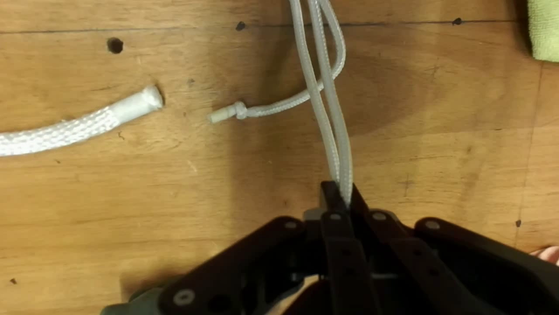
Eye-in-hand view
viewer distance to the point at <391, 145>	9.2 inches.
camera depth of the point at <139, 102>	7.8 inches.
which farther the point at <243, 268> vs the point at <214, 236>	The point at <214, 236>.
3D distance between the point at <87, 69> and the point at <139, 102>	1.5 inches.
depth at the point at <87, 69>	7.8 inches.
